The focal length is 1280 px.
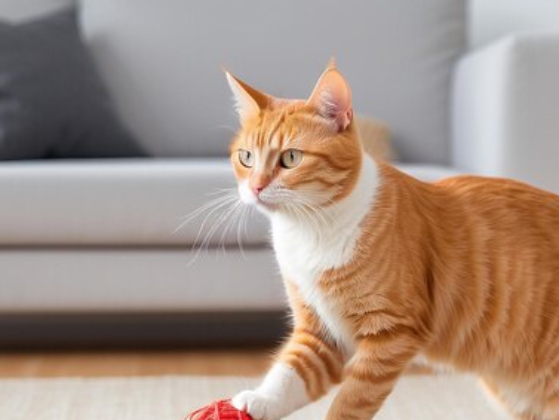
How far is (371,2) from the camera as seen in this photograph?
12.2 ft

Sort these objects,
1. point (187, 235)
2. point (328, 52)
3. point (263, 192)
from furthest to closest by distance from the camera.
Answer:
point (328, 52), point (187, 235), point (263, 192)

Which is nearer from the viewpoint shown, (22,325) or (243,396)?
(243,396)

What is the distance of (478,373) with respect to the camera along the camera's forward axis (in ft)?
5.77

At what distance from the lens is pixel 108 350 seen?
3330 millimetres

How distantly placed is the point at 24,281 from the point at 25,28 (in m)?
0.81

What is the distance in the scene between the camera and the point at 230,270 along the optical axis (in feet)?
9.88

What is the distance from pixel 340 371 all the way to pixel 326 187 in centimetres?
27

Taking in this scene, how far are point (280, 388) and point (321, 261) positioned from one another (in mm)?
173

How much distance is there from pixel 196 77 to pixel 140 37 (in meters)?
0.20

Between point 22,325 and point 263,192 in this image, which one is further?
point 22,325

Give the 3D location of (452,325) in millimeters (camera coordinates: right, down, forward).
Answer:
(234, 156, 1714)

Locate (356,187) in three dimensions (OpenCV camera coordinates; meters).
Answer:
(0.10, -0.03, 1.69)

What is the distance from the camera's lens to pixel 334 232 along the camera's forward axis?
1.68m

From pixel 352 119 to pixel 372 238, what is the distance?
163 mm

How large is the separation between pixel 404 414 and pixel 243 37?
5.30 feet

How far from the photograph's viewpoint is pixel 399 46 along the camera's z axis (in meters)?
3.70

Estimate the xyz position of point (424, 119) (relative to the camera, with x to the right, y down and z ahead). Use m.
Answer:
(0.42, -0.26, 3.64)

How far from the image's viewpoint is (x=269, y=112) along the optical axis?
66.2 inches

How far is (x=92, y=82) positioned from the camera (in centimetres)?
349

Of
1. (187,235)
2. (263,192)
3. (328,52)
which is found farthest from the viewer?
(328,52)

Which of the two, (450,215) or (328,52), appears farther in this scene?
(328,52)

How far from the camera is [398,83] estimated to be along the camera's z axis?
3661mm
